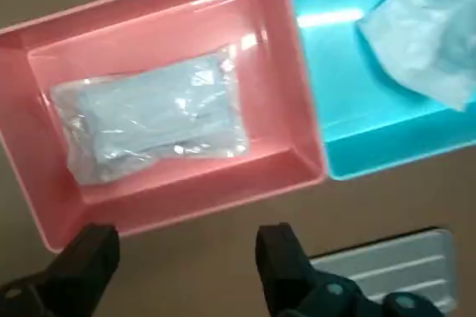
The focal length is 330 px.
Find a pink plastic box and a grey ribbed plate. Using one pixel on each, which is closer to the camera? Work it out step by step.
Pink plastic box: at (234, 3), depth ~ 40.2 cm
Grey ribbed plate: at (415, 262), depth ~ 47.9 cm
Compare the depths: 40.2 < 47.9
Answer: pink plastic box
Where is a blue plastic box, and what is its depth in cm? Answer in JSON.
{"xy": [379, 125], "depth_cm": 43.9}
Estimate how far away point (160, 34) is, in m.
0.407
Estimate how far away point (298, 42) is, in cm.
33.2
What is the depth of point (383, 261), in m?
0.477
